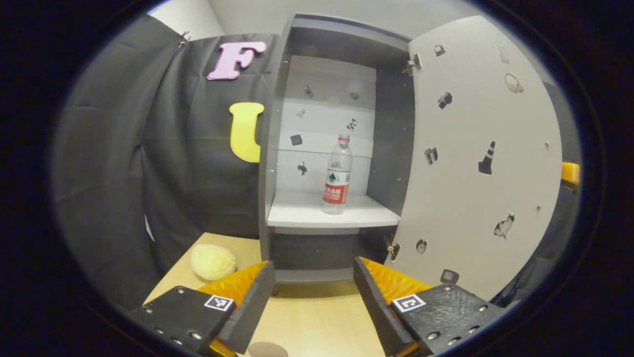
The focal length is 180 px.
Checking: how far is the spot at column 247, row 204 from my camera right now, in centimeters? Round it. 44 centimeters from the camera.
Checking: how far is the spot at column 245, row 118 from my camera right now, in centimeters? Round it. 39 centimeters from the camera.
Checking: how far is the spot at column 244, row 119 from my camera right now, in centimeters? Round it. 39 centimeters from the camera.
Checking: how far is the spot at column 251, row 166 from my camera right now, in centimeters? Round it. 43 centimeters from the camera.
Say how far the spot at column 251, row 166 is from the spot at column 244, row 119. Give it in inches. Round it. That's roughly 5 inches.
